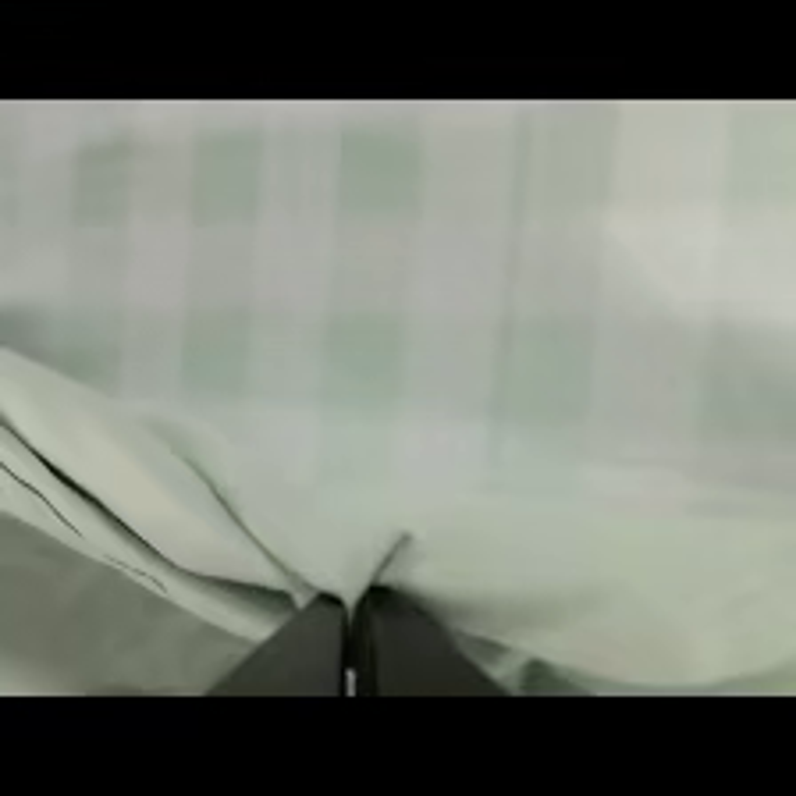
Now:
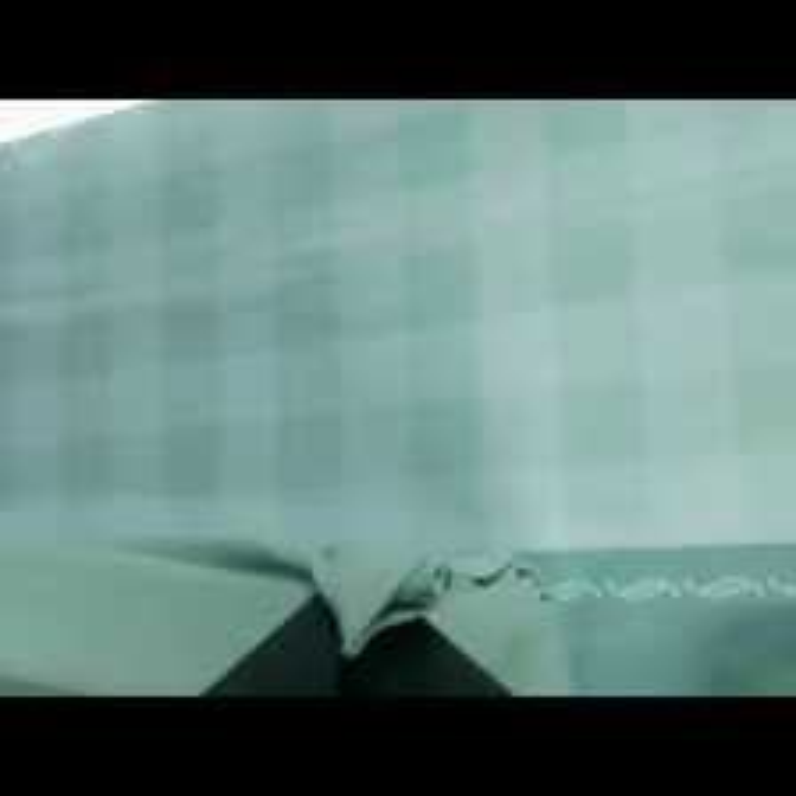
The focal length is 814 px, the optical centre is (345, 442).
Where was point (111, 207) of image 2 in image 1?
out of view
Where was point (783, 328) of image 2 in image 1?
out of view
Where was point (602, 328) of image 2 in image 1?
out of view
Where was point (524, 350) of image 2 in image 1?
out of view
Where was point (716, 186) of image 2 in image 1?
out of view
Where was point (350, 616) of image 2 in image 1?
moved
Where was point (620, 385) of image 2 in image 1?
out of view
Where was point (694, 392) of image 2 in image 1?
out of view
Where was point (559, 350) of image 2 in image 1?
out of view
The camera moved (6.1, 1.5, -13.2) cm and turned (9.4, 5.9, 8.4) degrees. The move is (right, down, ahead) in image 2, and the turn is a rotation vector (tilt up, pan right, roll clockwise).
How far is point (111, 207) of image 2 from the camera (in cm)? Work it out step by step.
Match in image 1: out of view, so can't triangulate
Depth by eye ≈ 54.2 cm
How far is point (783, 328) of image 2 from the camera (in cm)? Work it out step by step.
Match in image 1: out of view, so can't triangulate
Depth by eye ≈ 39.2 cm
